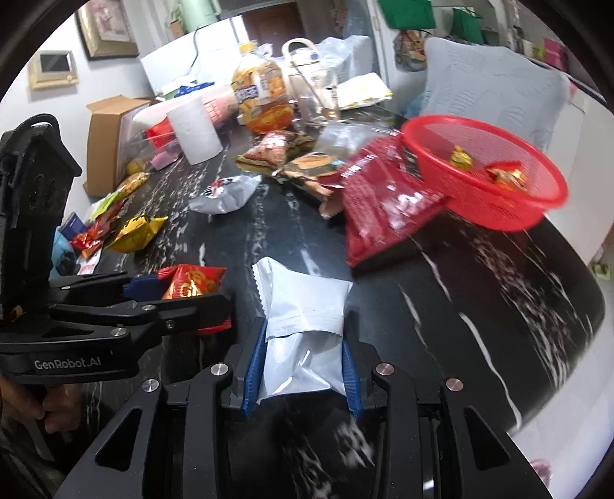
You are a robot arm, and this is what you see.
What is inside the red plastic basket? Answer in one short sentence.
A couple of small, shiny wrapped packets are in the basket.
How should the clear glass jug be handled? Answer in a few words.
Gently and upright, by its handle.
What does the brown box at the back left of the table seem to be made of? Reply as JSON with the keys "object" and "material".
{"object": "brown box", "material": "cardboard"}
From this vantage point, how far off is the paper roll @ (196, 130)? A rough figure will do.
approx. 35 cm
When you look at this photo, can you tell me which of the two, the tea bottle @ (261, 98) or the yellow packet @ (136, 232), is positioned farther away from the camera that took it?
the tea bottle
